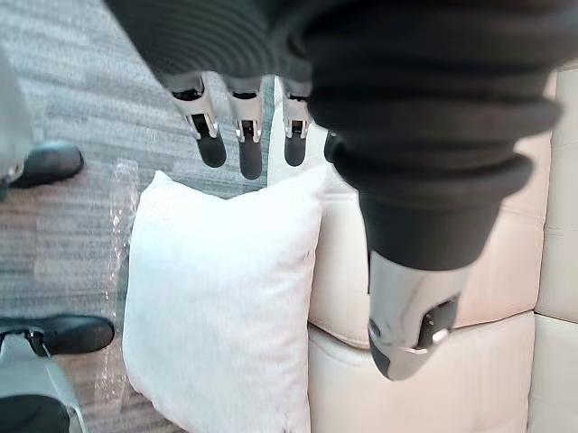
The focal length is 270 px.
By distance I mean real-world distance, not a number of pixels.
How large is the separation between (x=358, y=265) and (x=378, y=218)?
28.7cm

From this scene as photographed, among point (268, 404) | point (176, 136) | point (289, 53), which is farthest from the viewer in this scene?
point (176, 136)

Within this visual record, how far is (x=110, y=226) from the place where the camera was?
52.5 cm

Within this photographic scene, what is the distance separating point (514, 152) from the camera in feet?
0.195

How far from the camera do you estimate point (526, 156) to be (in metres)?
0.063

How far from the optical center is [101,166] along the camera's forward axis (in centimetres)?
52.1

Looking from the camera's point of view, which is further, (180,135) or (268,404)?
(180,135)

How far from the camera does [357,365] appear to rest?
35.4 centimetres

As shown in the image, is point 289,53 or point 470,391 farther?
point 470,391

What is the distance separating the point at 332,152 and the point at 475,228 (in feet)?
0.124

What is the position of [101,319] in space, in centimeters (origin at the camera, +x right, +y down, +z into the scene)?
(-36.4, 18.0, 51.2)

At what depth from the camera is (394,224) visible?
0.063m

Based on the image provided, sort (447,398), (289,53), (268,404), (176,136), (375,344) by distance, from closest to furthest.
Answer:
(289,53) → (375,344) → (268,404) → (447,398) → (176,136)

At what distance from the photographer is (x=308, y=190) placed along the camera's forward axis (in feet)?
1.068

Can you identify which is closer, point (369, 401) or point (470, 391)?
point (369, 401)

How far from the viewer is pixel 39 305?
47.5 cm

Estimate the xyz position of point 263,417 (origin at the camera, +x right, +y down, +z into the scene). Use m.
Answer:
(-0.038, 0.229, 0.322)

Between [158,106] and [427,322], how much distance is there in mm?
648

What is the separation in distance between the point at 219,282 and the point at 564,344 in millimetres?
795

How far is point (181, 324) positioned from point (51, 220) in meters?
0.336

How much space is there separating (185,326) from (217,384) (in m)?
0.083

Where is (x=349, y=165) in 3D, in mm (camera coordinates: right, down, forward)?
(13, -14, 66)

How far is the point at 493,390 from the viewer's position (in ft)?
1.657
